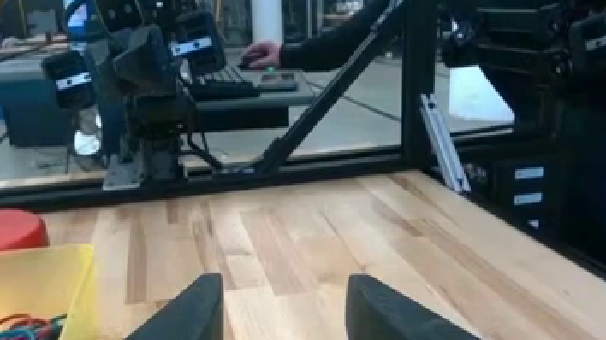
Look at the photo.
<question>the depth at the point at [274, 284]? A rough figure will do.</question>
<answer>about 40 cm</answer>
<question>Tell me if the point at [459, 217] is beyond 25 cm from the camera. Answer yes or no.</question>
<answer>yes</answer>
<question>From the camera, how far is the point at [588, 267]? A rough figure will do.</question>
<answer>about 42 cm</answer>
<question>Check: the point at [31, 337] nearer than 50 cm to camera? Answer yes or no.</question>
<answer>yes</answer>
<question>closest to cam between the point at [207, 135] and the point at [303, 243]?</question>
<answer>the point at [303, 243]</answer>
